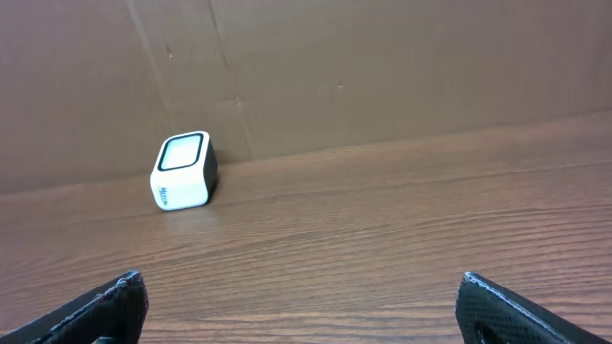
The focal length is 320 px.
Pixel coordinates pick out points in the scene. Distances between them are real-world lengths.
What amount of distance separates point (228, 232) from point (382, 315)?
0.238 m

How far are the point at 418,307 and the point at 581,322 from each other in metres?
0.119

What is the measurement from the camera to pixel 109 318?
3.03 inches

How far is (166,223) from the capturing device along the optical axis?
19.39 inches

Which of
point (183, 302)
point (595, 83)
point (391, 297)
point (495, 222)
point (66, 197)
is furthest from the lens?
point (66, 197)

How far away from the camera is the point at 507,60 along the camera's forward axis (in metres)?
0.540

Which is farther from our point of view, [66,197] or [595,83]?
[66,197]

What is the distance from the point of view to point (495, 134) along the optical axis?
1.854 feet

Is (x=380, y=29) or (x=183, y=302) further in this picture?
(x=380, y=29)

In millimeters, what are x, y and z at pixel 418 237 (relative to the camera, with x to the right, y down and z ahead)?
(128, 75, 369)

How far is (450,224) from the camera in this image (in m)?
0.379

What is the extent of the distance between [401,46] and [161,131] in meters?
0.485

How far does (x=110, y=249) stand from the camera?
0.455 m

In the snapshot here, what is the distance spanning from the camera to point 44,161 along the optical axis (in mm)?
704

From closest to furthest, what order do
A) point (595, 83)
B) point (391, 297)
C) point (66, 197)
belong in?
point (391, 297) → point (595, 83) → point (66, 197)

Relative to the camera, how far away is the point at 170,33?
55.8cm

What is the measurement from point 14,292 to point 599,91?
93.3 centimetres

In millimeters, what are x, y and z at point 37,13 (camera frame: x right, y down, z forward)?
(-479, -283, 558)

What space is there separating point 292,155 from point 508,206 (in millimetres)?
376

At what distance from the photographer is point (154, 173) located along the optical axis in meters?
0.511

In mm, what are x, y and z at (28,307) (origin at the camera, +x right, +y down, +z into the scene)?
(-330, 162, 373)

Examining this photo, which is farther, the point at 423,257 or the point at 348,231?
the point at 348,231

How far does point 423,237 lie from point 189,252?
0.955ft
